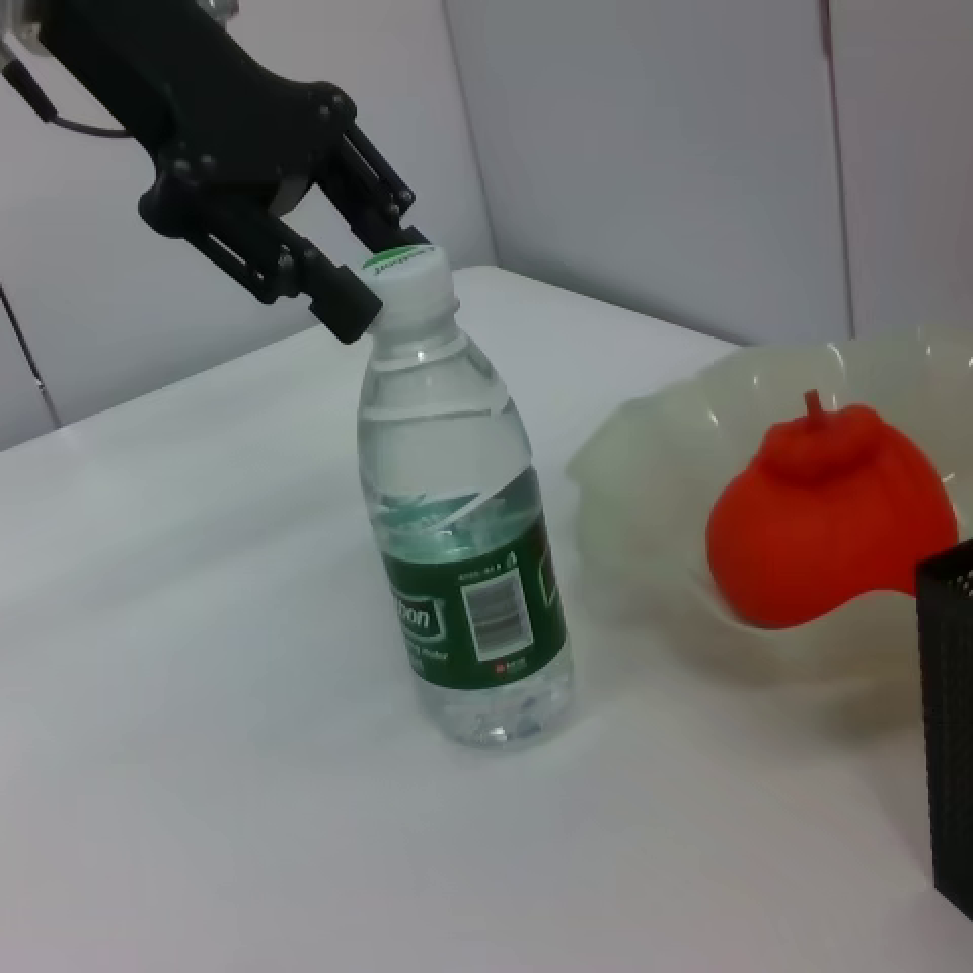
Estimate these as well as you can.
The width of the white cap is 0.024 m.
To grasp the bottle, the gripper must open about 0.057 m.
The actual distance between the bottle at pixel (448, 481) and the pen holder at pixel (961, 582) is close to 0.156 m.
Between the bottle and the fruit plate, the one that comes first in depth is the bottle.
